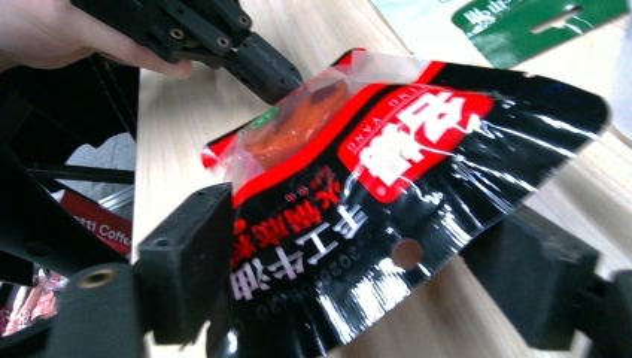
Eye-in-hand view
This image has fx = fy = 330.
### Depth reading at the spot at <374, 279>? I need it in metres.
0.079

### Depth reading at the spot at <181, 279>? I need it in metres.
0.062

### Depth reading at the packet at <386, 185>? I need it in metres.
0.088

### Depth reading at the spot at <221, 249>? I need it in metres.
0.079

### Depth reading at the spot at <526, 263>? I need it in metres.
0.067

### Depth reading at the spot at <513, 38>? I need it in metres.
0.164

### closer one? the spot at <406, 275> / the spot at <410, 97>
spot at <406, 275>

